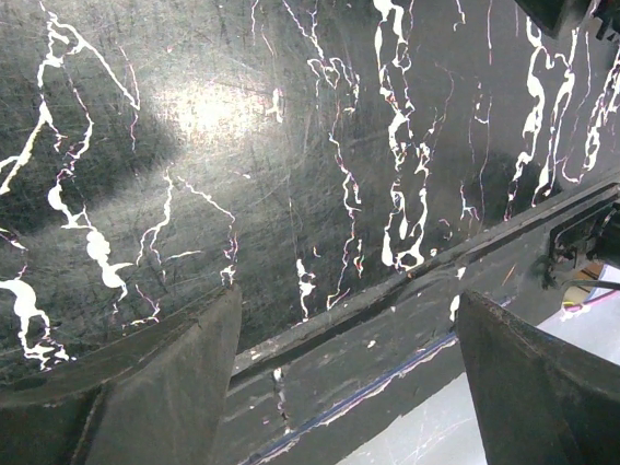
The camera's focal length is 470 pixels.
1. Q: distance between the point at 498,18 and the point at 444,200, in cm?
approx. 12 cm
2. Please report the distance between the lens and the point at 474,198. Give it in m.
approx. 0.34 m
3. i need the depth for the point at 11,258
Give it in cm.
approx. 19 cm
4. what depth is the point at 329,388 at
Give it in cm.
approx. 33 cm
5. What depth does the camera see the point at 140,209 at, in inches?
approx. 8 in
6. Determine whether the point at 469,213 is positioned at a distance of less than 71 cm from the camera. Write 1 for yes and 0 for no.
1
